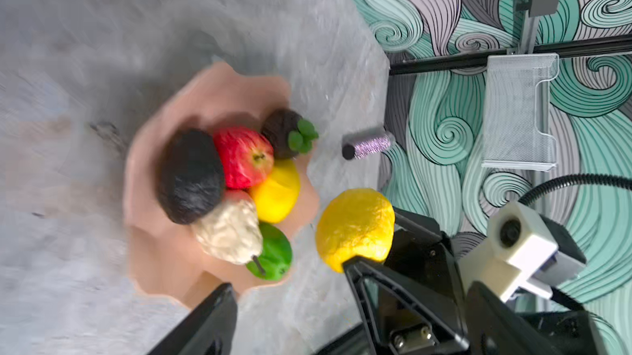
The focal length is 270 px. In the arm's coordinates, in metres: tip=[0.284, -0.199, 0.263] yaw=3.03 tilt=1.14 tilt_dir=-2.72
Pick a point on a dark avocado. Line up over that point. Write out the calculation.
Dark avocado: pixel (190, 176)
Going straight down, the gripper lands at: (53, 212)
Offset right in the picture ≈ 0.064 m
Offset up in the picture ≈ 0.023 m
Picture right, in the arm's axes = (cos(yaw), sin(yaw)) = (cos(3.03), sin(3.03)) = (-0.994, 0.111)
Picture up, in the arm's axes = (-sin(yaw), cos(yaw)) = (-0.111, -0.994)
Move = offset right × picture right + offset up × picture up = 0.064 × (-0.994, 0.111) + 0.023 × (-0.111, -0.994) = (-0.066, -0.016) m
New position = tip + move = (0.284, -0.199) + (-0.066, -0.016) = (0.218, -0.215) m
Distance to move = √((-0.066)² + (-0.016)²) = 0.068 m
Lined up already (within 0.02 m)? 0.068 ≥ 0.02, so no
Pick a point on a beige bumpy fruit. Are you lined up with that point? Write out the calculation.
Beige bumpy fruit: pixel (227, 231)
Going straight down, the gripper lands at: (53, 212)
Offset right in the picture ≈ 0.101 m
Offset up in the picture ≈ -0.030 m
Picture right, in the arm's axes = (cos(yaw), sin(yaw)) = (cos(3.03), sin(3.03)) = (-0.994, 0.111)
Picture up, in the arm's axes = (-sin(yaw), cos(yaw)) = (-0.111, -0.994)
Move = offset right × picture right + offset up × picture up = 0.101 × (-0.994, 0.111) + (-0.030) × (-0.111, -0.994) = (-0.097, 0.041) m
New position = tip + move = (0.284, -0.199) + (-0.097, 0.041) = (0.187, -0.158) m
Distance to move = √((-0.097)² + 0.041²) = 0.105 m
Lined up (within 0.02 m)? 0.105 ≥ 0.02, so no
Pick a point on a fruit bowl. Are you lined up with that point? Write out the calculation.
Fruit bowl: pixel (219, 85)
Going straight down, the gripper lands at: (53, 212)
Offset right in the picture ≈ 0.108 m
Offset up in the picture ≈ 0.107 m
Picture right, in the arm's axes = (cos(yaw), sin(yaw)) = (cos(3.03), sin(3.03)) = (-0.994, 0.111)
Picture up, in the arm's axes = (-sin(yaw), cos(yaw)) = (-0.111, -0.994)
Move = offset right × picture right + offset up × picture up = 0.108 × (-0.994, 0.111) + 0.107 × (-0.111, -0.994) = (-0.119, -0.094) m
New position = tip + move = (0.284, -0.199) + (-0.119, -0.094) = (0.165, -0.293) m
Distance to move = √((-0.119)² + (-0.094)²) = 0.152 m
Lined up (within 0.02 m)? 0.152 ≥ 0.02, so no
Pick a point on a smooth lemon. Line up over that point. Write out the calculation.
Smooth lemon: pixel (276, 191)
Going straight down, the gripper lands at: (53, 212)
Offset right in the picture ≈ 0.173 m
Offset up in the picture ≈ -0.005 m (measured parallel to the ground, though from here the point appears above the landing spot)
Picture right, in the arm's axes = (cos(yaw), sin(yaw)) = (cos(3.03), sin(3.03)) = (-0.994, 0.111)
Picture up, in the arm's axes = (-sin(yaw), cos(yaw)) = (-0.111, -0.994)
Move = offset right × picture right + offset up × picture up = 0.173 × (-0.994, 0.111) + (-0.005) × (-0.111, -0.994) = (-0.171, 0.024) m
New position = tip + move = (0.284, -0.199) + (-0.171, 0.024) = (0.113, -0.175) m
Distance to move = √((-0.171)² + 0.024²) = 0.173 m
Lined up already (within 0.02 m)? 0.173 ≥ 0.02, so no
